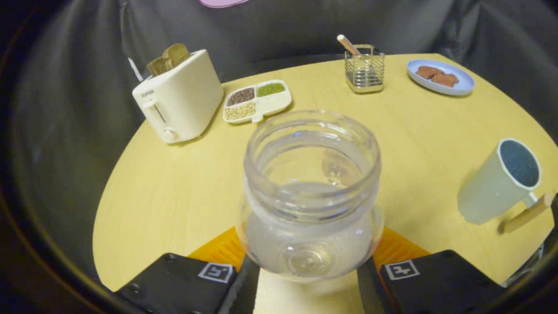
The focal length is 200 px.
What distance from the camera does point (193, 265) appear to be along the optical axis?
77 mm

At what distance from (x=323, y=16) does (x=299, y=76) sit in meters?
0.32

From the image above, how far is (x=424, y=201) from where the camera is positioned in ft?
0.66

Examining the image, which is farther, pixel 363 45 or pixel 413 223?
pixel 363 45

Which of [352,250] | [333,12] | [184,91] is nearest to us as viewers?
[352,250]

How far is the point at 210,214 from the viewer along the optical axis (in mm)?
259

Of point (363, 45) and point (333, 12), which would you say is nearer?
point (363, 45)

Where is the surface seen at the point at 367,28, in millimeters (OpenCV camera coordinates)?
(300, -534, 524)

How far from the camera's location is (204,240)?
9.10 inches

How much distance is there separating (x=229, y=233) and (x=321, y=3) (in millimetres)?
738

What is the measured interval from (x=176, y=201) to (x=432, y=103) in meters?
0.54

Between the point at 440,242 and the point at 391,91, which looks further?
the point at 391,91

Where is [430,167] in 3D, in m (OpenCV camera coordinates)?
(0.217, 0.023, 0.229)

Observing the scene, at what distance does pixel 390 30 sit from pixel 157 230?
0.95m

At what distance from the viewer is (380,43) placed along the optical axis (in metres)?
0.57

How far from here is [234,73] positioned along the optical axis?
66.4 centimetres

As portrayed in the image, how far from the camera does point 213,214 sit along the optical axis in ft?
0.85

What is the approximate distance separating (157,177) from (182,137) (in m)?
0.10

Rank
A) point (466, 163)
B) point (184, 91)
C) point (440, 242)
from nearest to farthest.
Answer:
point (440, 242) → point (466, 163) → point (184, 91)

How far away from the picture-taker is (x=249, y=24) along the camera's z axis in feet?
1.71

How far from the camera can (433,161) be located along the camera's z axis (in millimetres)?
234

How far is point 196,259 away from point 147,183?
0.32 metres

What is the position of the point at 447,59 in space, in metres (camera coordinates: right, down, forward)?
(0.646, -0.435, 0.476)
